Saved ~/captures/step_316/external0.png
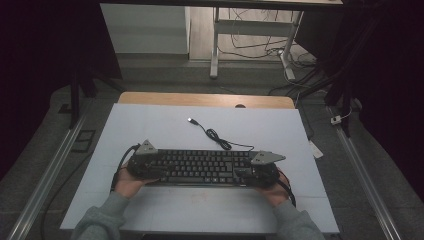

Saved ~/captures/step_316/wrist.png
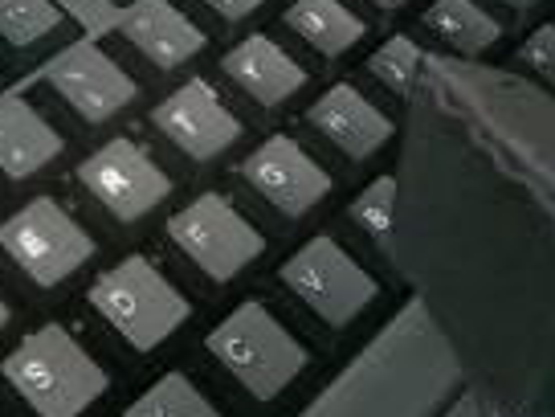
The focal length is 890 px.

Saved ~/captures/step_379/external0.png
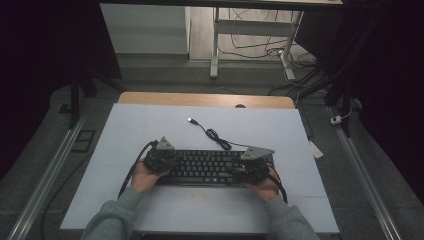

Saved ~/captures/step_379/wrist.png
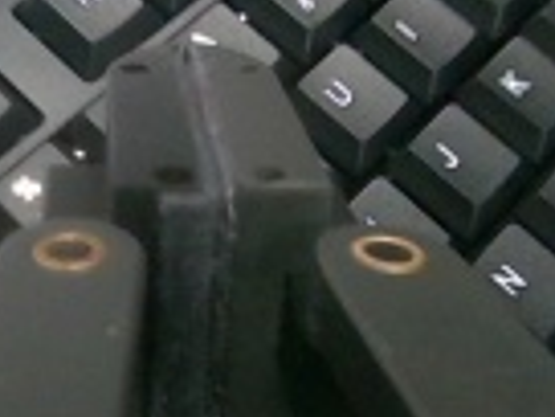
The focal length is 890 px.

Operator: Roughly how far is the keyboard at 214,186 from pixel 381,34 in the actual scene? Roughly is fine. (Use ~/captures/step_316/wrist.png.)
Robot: 53 mm
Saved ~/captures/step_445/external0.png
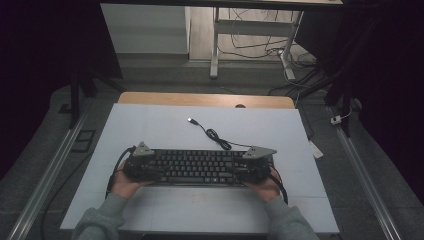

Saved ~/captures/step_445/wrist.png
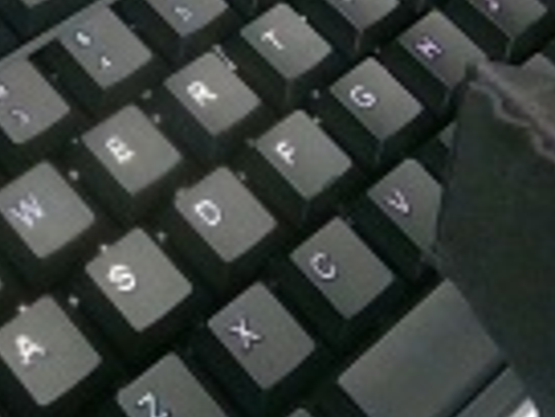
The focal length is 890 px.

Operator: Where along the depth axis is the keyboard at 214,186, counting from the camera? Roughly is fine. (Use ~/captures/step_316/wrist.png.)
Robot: 168 mm
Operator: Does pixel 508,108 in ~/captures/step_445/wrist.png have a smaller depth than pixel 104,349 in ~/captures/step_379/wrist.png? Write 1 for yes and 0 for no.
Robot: 0
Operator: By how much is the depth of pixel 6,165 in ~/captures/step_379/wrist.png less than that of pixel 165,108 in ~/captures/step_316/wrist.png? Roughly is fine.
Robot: 38 mm
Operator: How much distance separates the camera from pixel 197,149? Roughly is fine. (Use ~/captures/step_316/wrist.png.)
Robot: 164 mm
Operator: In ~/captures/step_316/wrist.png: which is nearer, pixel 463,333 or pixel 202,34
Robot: pixel 463,333
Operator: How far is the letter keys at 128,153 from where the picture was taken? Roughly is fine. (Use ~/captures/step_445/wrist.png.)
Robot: 149 mm
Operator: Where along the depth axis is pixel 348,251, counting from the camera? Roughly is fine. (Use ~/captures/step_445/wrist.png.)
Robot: 152 mm
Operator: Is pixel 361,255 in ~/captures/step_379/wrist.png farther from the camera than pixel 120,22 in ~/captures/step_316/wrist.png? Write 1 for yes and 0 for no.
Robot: 0
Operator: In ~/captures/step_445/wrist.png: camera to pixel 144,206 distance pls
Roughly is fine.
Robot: 148 mm
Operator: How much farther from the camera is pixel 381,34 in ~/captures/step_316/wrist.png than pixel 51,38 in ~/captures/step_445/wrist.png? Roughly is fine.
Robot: 34 mm
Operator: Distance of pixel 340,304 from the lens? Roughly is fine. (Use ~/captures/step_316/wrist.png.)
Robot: 158 mm
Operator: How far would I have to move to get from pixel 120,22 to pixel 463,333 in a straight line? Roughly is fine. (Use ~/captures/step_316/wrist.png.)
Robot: 103 mm
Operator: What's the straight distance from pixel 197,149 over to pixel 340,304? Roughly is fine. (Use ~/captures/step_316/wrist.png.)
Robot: 38 mm
